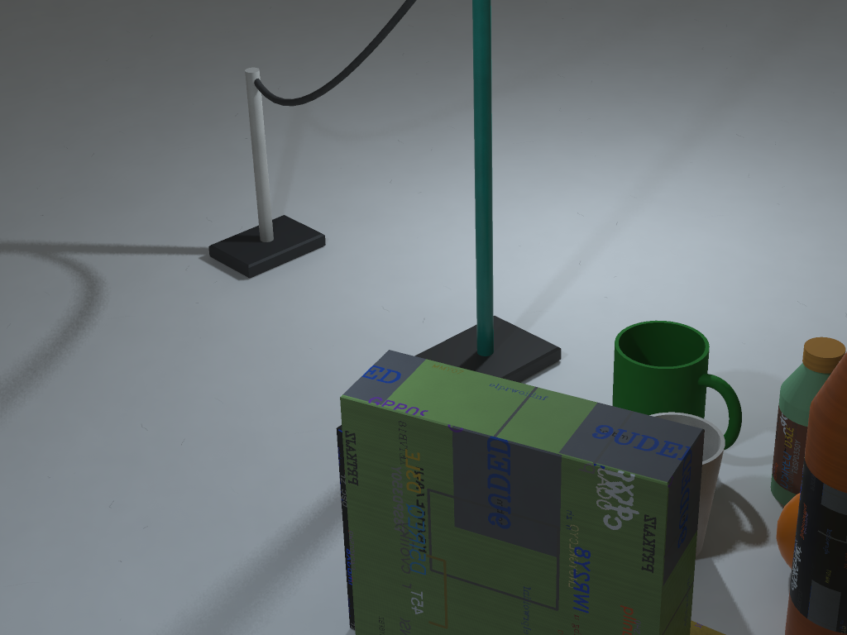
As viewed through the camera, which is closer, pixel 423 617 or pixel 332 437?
pixel 423 617

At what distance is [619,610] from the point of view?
840 mm

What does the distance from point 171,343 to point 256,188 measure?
198 millimetres

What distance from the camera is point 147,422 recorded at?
1.346m

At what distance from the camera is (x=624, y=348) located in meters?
1.268

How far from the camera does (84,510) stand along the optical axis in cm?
124.1

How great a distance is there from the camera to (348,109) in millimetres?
1926

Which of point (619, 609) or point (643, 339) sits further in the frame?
point (643, 339)

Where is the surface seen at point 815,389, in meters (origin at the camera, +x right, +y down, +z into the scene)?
(0.287, 0.053, 1.168)

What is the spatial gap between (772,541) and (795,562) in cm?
13.3

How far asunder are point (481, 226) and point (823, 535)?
17.21 inches

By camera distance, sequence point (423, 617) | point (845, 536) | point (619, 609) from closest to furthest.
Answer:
1. point (619, 609)
2. point (423, 617)
3. point (845, 536)

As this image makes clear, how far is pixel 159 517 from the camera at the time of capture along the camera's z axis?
123.1cm

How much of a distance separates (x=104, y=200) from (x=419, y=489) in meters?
0.948

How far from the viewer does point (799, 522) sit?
1035 mm

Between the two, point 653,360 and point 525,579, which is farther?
point 653,360

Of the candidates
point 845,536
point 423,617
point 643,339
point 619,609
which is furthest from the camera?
point 643,339

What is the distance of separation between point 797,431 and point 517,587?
392 millimetres

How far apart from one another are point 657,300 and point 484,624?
0.663 m

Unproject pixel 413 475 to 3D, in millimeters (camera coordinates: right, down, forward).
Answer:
(-5, 86, 866)

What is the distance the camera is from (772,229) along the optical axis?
162.0 centimetres

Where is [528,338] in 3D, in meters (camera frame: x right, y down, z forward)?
(0.093, 0.019, 1.418)

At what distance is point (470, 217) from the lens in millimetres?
1663
